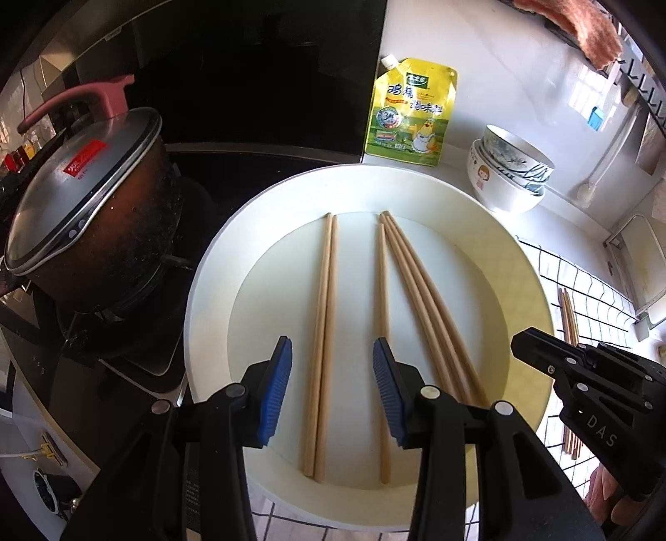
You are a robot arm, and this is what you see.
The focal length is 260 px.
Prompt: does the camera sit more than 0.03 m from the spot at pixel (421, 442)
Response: Yes.

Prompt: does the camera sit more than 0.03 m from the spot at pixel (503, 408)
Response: Yes.

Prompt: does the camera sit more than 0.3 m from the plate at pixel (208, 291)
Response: No.

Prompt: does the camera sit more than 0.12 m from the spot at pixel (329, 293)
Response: Yes.

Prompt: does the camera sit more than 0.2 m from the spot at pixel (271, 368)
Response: No.

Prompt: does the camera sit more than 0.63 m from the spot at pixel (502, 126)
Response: No.

